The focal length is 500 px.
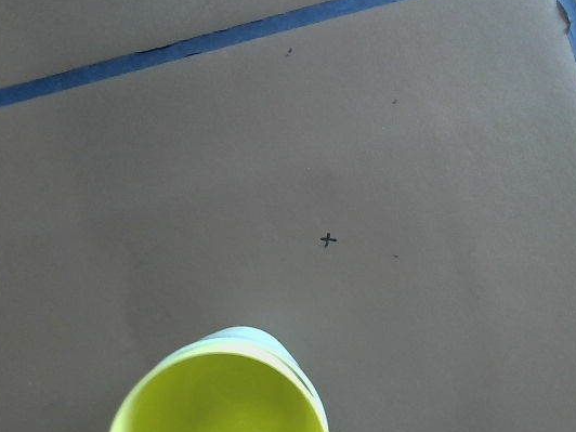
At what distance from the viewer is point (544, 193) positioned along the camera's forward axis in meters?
0.278

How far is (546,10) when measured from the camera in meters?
0.282

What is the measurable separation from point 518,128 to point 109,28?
234 mm

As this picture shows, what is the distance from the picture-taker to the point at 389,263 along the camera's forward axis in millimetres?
275

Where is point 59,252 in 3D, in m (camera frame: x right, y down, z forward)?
(-0.125, 0.020, 0.271)

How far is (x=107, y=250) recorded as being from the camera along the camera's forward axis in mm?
272

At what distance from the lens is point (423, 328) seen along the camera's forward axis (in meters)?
0.274

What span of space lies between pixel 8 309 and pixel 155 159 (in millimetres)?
113

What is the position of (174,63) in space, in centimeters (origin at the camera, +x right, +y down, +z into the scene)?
(-6.3, -8.5, 27.6)

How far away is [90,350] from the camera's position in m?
0.269

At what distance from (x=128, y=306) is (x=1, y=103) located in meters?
0.133

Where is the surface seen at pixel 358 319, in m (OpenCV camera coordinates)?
(0.038, 0.056, 0.273)

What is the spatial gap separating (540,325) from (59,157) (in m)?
0.279

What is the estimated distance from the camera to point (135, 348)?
270 millimetres

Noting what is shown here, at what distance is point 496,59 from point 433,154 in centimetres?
6.5

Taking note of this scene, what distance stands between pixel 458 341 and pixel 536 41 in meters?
0.173

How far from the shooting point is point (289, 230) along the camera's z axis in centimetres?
27.4

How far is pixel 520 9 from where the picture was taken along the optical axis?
0.925 feet
